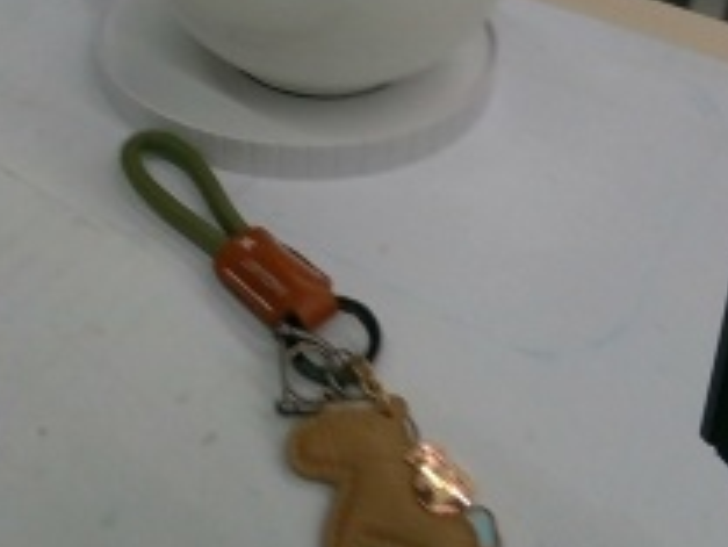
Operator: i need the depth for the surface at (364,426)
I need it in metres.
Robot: 0.197 m from the camera.
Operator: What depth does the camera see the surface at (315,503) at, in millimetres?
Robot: Estimated at 188 mm.
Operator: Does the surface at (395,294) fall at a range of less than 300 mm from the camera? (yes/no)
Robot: Yes
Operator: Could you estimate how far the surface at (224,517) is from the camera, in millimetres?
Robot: The surface at (224,517) sits about 182 mm away.
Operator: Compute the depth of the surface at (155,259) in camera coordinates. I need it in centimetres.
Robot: Somewhere near 23.6 cm.
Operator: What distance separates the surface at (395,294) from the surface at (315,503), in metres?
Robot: It comes to 0.074 m.
